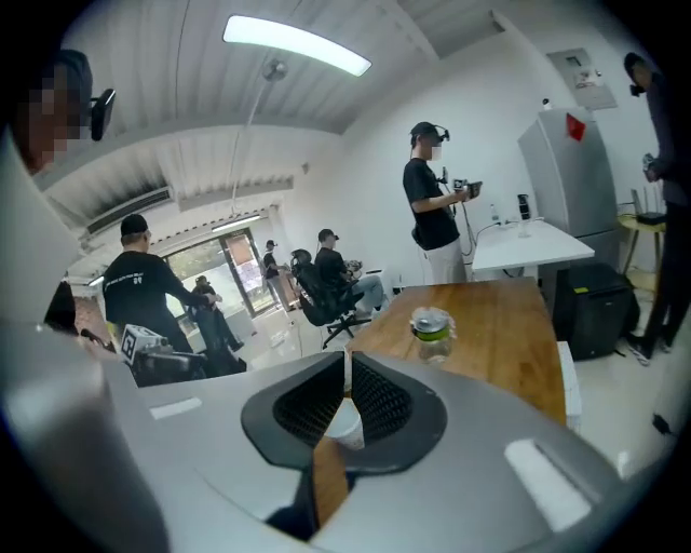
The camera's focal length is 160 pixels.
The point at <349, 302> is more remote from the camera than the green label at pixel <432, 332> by 1.5 metres.
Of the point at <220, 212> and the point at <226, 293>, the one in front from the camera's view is the point at <220, 212>.
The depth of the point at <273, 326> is 3.1 metres.
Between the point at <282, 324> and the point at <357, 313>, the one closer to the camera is the point at <357, 313>.
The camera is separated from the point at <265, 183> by 3.0 metres.
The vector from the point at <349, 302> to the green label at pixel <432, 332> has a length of 1.5 metres.
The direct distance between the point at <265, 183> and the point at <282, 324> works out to 3.0 metres.
